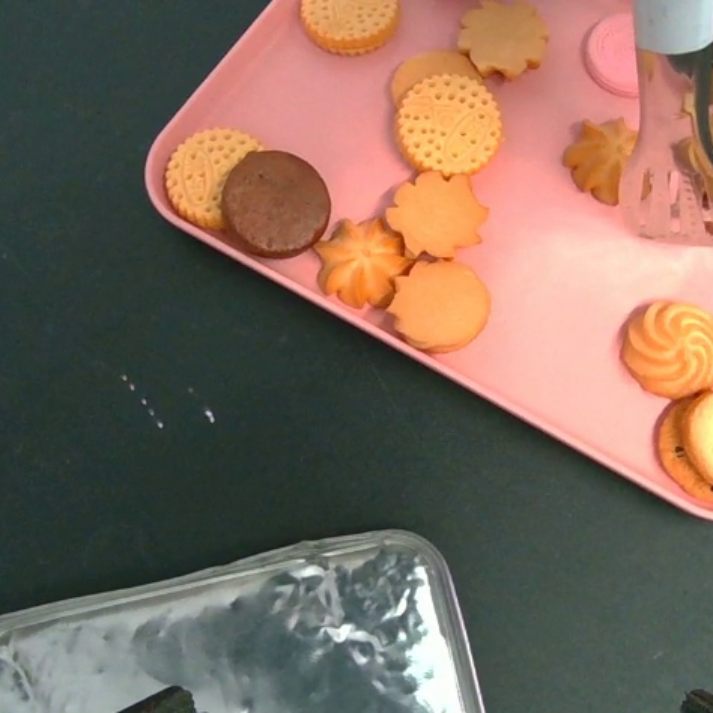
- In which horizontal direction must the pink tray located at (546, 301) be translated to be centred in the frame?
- Left
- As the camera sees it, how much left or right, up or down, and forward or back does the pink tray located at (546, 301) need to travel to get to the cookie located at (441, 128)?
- 0.045 m left, 0.077 m up and 0.010 m forward
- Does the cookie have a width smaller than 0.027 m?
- No
